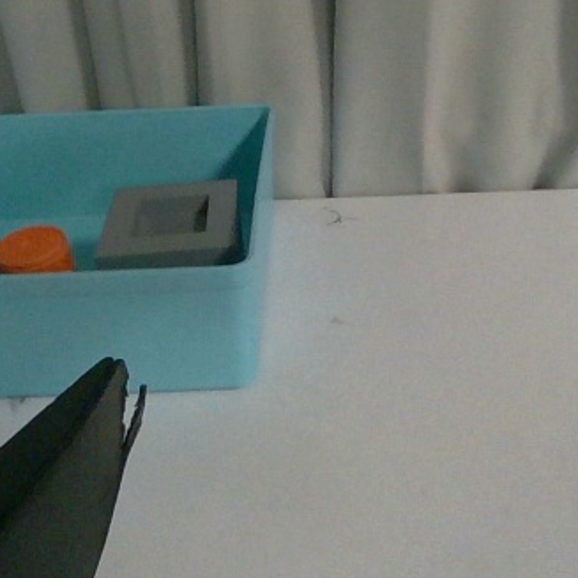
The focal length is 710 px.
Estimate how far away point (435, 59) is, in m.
0.579
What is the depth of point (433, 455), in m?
0.408
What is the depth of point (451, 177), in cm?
66.6
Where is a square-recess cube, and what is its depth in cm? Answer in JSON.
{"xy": [167, 225], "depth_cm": 48.2}
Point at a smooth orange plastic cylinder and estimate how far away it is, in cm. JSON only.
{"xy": [32, 250], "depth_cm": 45.7}
